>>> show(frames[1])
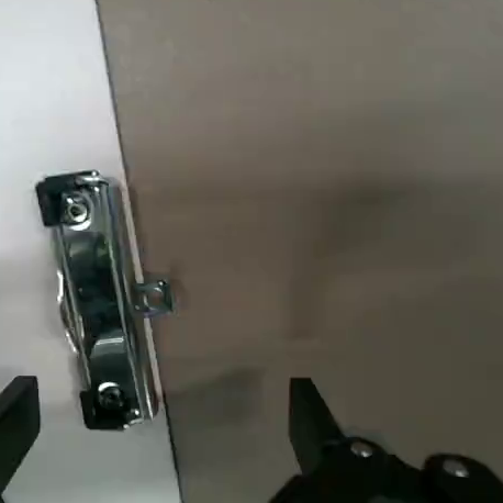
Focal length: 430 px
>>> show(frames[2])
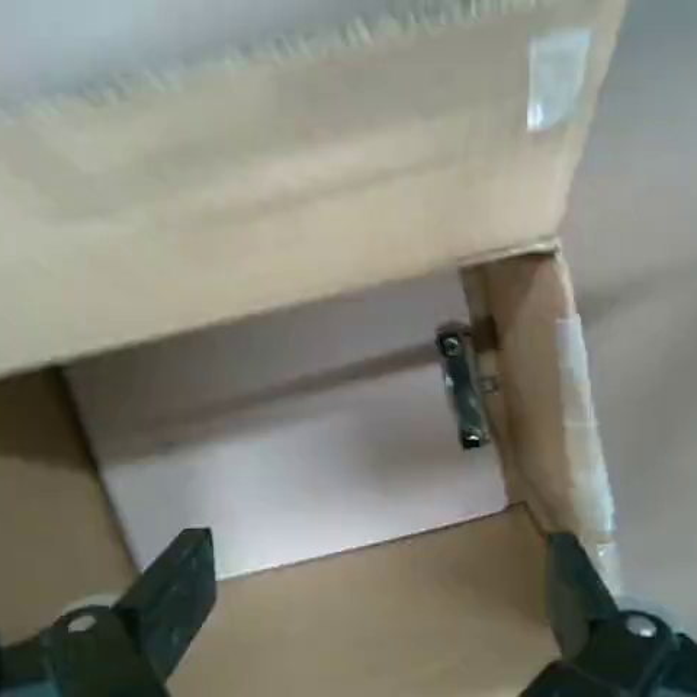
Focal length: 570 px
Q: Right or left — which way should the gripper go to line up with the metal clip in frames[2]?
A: right
